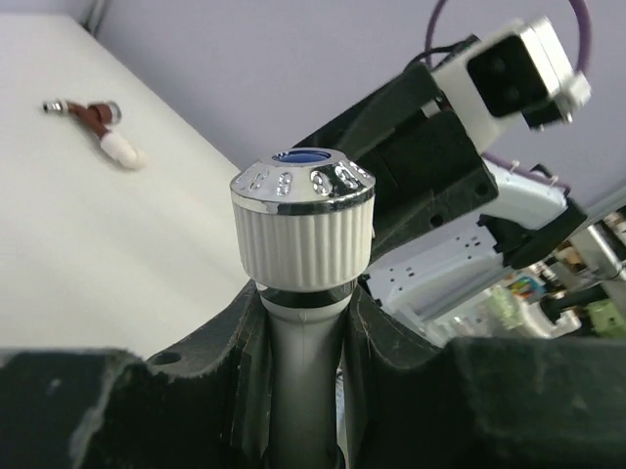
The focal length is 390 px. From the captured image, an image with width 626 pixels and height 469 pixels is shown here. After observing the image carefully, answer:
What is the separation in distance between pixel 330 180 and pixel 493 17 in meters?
0.719

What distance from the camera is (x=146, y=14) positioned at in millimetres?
789

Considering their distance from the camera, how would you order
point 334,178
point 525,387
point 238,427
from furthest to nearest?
point 334,178, point 238,427, point 525,387

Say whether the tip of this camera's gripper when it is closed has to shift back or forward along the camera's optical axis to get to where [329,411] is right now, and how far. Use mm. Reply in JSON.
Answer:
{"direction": "back", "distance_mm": 38}

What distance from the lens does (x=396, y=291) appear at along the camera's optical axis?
57.1 centimetres

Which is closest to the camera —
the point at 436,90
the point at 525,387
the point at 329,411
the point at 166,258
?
the point at 525,387

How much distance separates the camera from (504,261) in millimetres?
539

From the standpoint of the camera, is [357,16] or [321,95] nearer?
[357,16]

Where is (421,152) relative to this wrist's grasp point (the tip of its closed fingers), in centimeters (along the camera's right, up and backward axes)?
(6.8, 6.9, -8.4)

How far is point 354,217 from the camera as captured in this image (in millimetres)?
93

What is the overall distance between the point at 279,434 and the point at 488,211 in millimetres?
406

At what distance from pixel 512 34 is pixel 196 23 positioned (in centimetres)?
74.8

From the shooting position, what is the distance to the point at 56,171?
52.9 cm

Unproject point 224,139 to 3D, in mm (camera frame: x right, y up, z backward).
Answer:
(-204, 222, -873)

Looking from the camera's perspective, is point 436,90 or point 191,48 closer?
point 436,90

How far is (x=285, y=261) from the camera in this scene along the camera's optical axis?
9.2cm

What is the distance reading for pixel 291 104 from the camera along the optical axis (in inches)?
31.38

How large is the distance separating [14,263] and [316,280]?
0.470 meters

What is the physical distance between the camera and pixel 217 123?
0.860 m

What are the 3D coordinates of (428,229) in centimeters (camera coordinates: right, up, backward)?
(6.7, 0.4, -22.4)

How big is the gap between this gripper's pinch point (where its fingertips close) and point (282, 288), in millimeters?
53

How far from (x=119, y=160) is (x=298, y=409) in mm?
597

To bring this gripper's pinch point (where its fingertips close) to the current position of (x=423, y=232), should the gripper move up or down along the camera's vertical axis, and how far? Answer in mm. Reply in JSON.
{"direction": "up", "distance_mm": 21}

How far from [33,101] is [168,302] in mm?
378

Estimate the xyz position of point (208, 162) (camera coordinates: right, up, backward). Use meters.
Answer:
(-0.213, 0.150, -0.776)

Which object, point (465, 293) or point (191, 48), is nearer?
point (191, 48)

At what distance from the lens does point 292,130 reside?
0.823m
